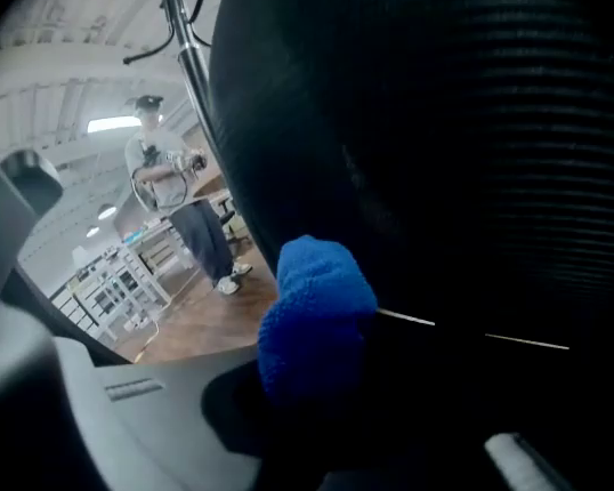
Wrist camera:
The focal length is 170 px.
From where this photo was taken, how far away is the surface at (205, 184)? About 50.7 cm.
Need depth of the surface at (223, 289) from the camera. I'd say 128.1 cm.
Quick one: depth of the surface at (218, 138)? Somewhere near 25.7 cm.
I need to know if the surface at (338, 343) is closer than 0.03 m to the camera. no
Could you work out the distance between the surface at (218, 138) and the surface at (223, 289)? Somewhere around 126.2 cm.
